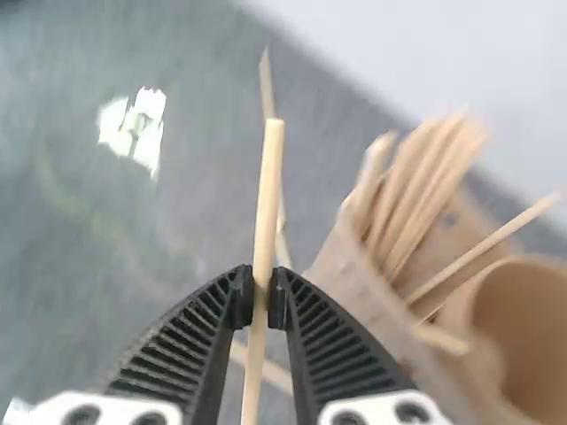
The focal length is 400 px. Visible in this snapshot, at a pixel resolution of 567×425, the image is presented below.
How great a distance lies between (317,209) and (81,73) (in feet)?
0.991

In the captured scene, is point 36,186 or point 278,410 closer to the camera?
point 278,410

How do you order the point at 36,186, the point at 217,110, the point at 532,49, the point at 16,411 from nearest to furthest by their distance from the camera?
the point at 16,411, the point at 532,49, the point at 36,186, the point at 217,110

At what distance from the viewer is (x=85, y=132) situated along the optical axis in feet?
1.366

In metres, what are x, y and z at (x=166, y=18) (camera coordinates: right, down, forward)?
(-0.141, -0.237, 0.506)

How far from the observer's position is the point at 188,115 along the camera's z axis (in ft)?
1.452

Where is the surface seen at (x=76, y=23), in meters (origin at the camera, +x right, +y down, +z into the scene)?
(-0.240, -0.219, 0.480)

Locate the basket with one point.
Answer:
(350, 266)

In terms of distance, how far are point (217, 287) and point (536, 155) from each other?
391 millimetres

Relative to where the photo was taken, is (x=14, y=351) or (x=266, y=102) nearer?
(x=14, y=351)

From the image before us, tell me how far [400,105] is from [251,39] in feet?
0.669

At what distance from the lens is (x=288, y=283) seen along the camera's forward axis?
11.7cm

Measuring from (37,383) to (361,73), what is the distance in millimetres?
438

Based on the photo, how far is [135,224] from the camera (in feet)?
1.231

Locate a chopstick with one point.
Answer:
[267, 177]

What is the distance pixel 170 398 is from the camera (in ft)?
0.259

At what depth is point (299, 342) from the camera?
9.6cm

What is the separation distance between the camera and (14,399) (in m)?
0.295

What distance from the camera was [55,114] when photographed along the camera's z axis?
0.422 metres
